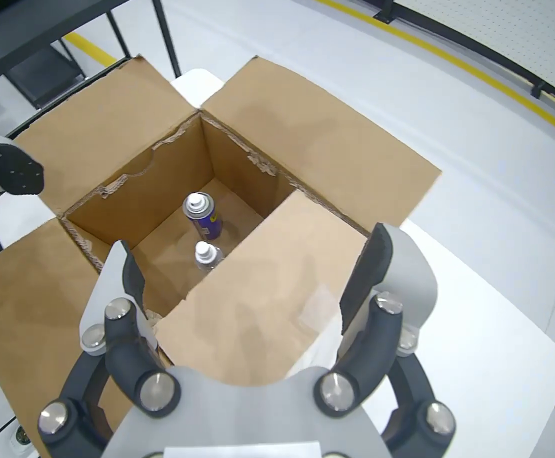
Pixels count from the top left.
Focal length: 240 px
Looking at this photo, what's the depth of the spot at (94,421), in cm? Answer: 6.5
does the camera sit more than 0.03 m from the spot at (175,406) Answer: yes
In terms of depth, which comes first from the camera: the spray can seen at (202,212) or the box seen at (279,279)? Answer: box
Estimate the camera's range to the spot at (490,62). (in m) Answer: 1.635
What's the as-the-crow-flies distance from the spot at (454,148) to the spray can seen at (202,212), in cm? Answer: 149.7
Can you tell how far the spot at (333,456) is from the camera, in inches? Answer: 2.1
